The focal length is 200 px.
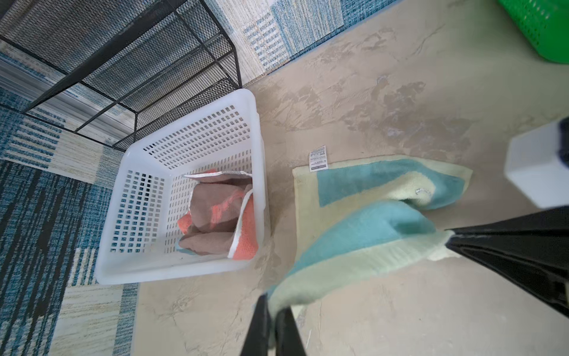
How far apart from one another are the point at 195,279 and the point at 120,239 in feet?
0.547

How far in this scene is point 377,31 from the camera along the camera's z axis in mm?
383

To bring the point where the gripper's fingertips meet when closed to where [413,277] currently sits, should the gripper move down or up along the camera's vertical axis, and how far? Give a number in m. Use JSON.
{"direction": "down", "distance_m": 0.069}

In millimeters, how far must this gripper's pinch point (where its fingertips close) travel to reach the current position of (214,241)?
203

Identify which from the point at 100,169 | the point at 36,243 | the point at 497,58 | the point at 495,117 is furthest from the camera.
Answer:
the point at 100,169

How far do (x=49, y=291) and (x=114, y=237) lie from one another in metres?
0.142

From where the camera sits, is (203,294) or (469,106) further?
(203,294)

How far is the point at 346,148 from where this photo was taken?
334 mm

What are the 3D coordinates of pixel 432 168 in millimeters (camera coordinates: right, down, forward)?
(217, -5, 271)

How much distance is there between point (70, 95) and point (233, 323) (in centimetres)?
58.3

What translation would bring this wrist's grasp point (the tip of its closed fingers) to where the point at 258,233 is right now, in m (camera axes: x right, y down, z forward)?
(-0.018, 0.018, 0.145)

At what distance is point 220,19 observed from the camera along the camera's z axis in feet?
1.307

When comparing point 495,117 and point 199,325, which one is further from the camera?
point 199,325

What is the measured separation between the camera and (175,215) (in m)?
0.455

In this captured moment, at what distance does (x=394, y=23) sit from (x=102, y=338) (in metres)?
0.830

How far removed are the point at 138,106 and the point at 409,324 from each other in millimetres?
667

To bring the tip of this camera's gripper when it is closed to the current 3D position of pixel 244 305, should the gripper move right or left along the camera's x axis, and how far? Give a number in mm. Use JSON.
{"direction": "left", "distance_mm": 47}

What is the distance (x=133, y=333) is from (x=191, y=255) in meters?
0.232

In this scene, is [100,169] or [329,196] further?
[100,169]

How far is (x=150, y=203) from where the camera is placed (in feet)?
1.501

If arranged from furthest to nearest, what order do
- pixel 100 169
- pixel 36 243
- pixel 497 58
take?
pixel 100 169
pixel 36 243
pixel 497 58

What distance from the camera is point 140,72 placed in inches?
17.96

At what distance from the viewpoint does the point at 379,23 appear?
38.7 centimetres

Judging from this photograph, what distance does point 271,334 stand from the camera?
0.227 feet

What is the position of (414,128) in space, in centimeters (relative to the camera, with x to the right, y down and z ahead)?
(21.1, -6.1, 29.8)

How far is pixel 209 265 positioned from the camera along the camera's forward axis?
25.5 centimetres

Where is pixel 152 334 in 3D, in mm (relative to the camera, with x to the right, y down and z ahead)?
(-233, 294, 385)
